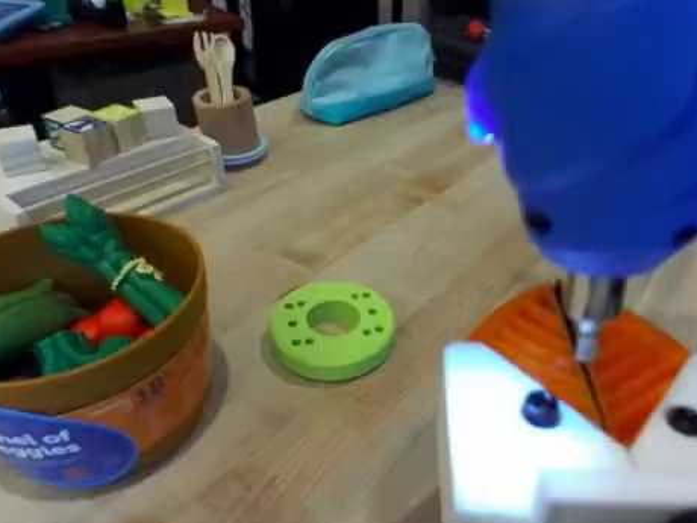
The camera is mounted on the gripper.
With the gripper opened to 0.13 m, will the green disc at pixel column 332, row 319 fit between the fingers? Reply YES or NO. YES
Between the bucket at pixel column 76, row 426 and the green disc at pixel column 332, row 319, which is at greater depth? The green disc
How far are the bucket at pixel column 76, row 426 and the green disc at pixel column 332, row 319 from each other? 0.185 m
